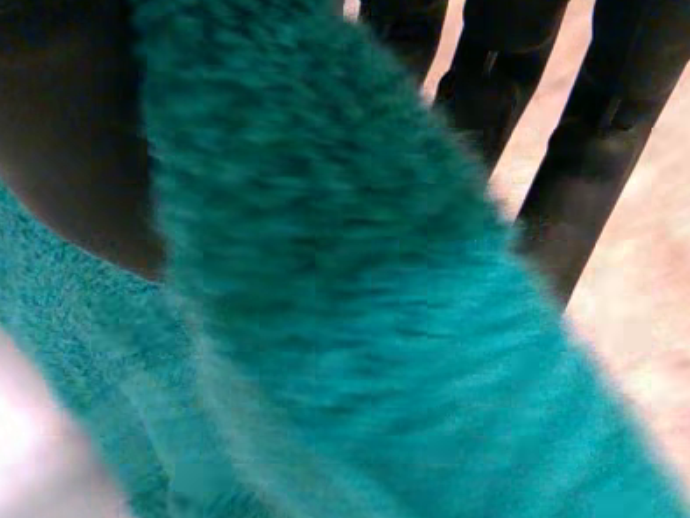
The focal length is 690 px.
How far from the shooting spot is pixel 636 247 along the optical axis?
0.654 metres

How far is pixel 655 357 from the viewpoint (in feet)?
2.155

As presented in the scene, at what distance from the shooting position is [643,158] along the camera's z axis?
641 mm

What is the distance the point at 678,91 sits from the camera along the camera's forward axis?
2.034 feet

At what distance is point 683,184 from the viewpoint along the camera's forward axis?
627 millimetres

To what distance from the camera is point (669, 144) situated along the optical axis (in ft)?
2.063

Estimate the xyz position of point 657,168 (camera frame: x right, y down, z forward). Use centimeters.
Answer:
(27.8, -7.9, 63.6)

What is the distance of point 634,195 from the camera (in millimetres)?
648

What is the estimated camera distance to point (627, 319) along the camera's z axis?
26.19 inches

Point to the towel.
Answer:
(456, 482)

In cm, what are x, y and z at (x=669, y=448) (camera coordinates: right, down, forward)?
(31.1, 18.3, 66.1)
